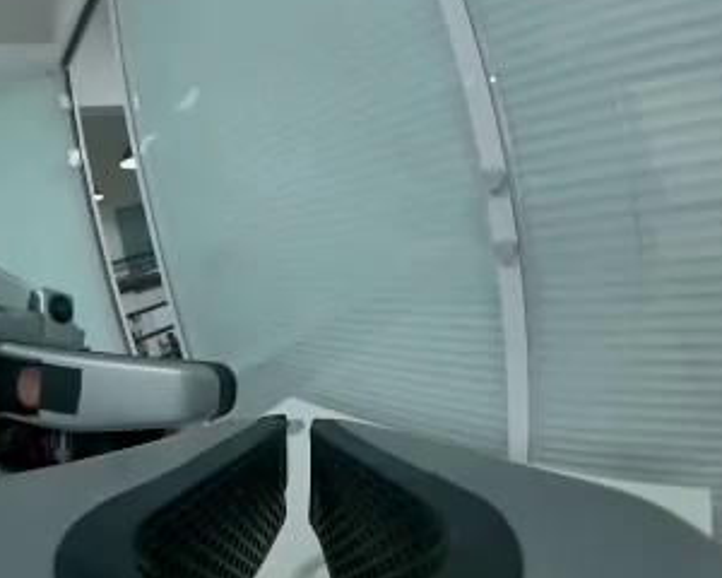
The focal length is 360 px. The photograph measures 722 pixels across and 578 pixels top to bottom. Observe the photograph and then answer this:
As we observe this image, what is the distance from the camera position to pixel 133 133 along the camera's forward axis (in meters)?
0.948

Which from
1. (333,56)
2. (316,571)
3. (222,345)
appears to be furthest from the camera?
(222,345)

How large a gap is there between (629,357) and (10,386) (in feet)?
1.906

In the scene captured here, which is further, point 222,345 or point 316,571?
point 222,345

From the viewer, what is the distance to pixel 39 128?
1.263 meters

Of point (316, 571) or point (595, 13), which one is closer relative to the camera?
point (595, 13)

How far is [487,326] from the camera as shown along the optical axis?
1.739ft

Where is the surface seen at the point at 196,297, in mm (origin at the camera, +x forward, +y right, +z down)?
(968, -465, 33)

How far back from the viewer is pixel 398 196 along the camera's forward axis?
545 mm

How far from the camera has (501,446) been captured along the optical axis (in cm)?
56.8

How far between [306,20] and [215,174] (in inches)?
16.13

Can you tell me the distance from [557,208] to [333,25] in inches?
17.32

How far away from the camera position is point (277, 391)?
0.862 metres

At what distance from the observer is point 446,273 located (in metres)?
0.541

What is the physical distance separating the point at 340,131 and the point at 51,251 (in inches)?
68.39

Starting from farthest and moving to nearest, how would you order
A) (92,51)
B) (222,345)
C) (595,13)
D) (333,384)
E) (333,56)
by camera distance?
(92,51) → (222,345) → (333,384) → (333,56) → (595,13)

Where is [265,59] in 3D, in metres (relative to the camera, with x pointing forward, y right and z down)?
(0.591, -0.172, -0.438)

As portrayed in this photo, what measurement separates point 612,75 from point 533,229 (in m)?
0.209

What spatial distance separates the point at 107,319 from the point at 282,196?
1.659 metres

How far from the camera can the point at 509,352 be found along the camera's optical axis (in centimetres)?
51.5

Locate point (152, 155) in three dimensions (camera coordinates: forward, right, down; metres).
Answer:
(0.918, -0.615, -0.390)

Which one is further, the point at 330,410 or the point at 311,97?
the point at 330,410

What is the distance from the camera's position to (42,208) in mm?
1346
